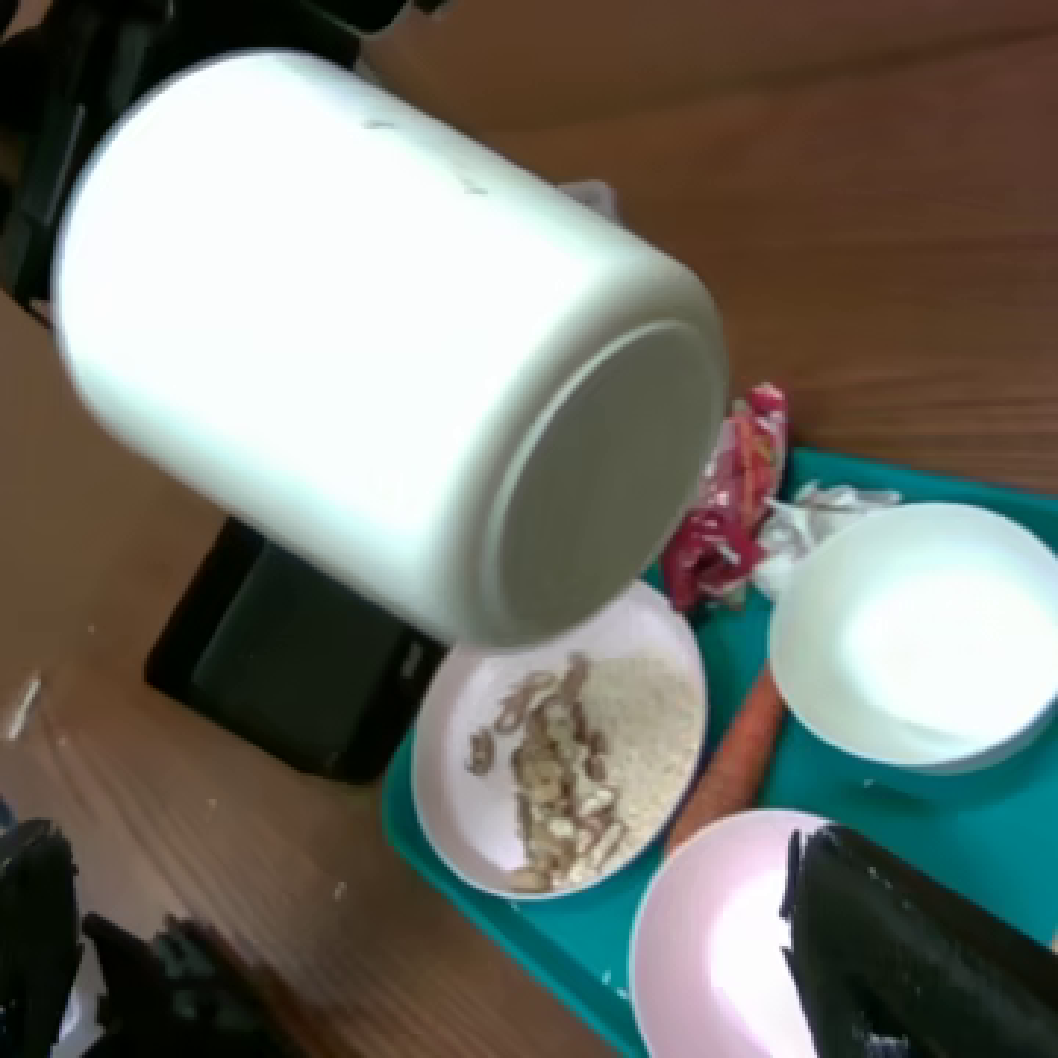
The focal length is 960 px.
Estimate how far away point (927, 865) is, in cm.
38.8
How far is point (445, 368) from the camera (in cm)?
11.4
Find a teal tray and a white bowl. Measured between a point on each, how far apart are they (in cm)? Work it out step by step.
Teal tray: at (1000, 827), depth ≈ 37.9 cm
White bowl: at (927, 615), depth ≈ 40.9 cm
Gap in the image plane ≈ 8.3 cm
Depth gap = 40.9 - 37.9 = 3.0 cm
Straight-line distance = √(gap in the image plane² + depth gap²) = √(8.3² + 3.0²) = 8.8 cm
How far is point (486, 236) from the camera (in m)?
0.119
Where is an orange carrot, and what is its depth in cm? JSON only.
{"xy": [724, 792], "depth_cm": 43.4}
